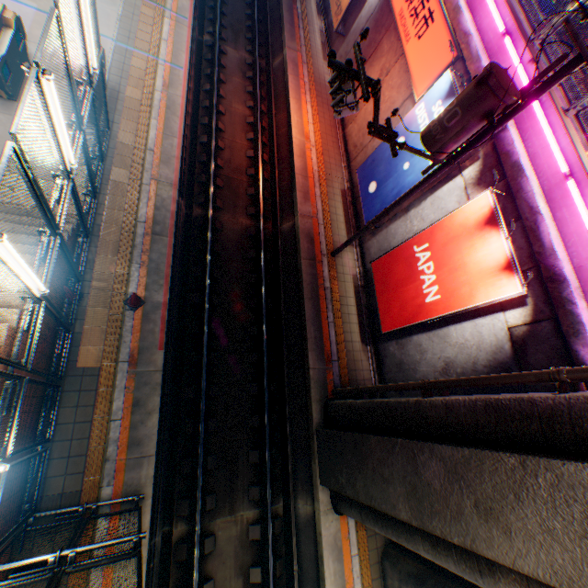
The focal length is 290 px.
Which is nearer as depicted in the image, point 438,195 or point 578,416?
point 578,416

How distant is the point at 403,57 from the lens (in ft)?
35.9

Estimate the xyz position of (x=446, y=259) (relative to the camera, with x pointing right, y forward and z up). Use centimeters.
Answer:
(411, 794, 93)

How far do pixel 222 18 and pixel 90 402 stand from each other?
1907 centimetres

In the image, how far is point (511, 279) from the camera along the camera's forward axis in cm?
645

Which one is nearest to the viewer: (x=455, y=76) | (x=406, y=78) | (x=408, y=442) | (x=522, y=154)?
(x=408, y=442)

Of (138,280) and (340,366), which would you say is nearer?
(138,280)

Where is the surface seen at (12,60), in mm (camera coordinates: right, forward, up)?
(-7558, 7891, 6276)

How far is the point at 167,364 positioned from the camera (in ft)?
28.0

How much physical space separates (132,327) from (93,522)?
420cm

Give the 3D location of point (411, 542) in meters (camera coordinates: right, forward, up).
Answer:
(2.47, 6.21, -5.25)

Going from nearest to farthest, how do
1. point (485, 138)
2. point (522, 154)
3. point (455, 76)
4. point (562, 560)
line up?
point (562, 560)
point (485, 138)
point (522, 154)
point (455, 76)

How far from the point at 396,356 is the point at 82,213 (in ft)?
32.6

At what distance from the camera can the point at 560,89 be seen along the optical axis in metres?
7.21

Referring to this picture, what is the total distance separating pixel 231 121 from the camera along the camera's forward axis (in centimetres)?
1341

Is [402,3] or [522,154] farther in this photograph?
[402,3]

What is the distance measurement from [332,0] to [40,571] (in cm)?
2315

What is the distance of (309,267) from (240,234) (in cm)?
309

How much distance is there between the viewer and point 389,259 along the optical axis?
389 inches

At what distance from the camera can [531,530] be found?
13.2 ft

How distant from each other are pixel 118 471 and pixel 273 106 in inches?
624

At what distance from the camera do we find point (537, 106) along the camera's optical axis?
7035 millimetres

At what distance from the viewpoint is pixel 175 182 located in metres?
9.83
